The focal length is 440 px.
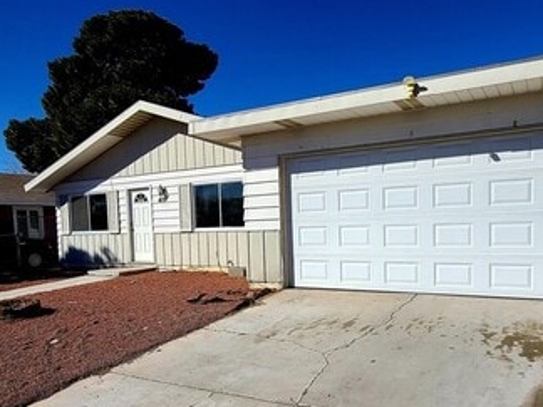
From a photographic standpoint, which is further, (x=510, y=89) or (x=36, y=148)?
(x=36, y=148)

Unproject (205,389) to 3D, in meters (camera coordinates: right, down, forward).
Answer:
(-0.60, 1.74, 3.92)

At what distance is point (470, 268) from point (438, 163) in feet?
5.80

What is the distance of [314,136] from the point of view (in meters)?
8.15

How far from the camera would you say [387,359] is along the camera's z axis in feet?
13.9

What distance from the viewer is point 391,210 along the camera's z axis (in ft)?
24.0

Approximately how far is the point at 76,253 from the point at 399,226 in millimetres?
11571

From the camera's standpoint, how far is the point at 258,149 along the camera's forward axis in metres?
8.83

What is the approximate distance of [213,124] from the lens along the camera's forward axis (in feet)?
28.4

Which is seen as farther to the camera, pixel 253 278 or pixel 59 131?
pixel 59 131

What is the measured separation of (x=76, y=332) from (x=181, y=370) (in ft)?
8.05

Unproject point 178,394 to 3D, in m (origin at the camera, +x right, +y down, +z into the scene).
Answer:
(-0.83, 1.75, 3.84)

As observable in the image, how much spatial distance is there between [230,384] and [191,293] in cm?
460

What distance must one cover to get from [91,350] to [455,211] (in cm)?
553

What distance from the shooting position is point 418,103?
6.78 meters

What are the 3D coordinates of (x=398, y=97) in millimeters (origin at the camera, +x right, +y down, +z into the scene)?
(1919, -1533, 6610)

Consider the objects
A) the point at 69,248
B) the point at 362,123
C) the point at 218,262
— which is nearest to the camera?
the point at 362,123

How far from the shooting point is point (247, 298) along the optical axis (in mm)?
7550

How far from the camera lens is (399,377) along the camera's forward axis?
12.4ft

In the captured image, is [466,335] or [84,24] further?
[84,24]

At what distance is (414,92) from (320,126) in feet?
6.72

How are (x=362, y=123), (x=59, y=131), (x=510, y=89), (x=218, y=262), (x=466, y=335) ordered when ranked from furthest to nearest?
(x=59, y=131), (x=218, y=262), (x=362, y=123), (x=510, y=89), (x=466, y=335)

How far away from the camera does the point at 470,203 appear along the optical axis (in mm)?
6612
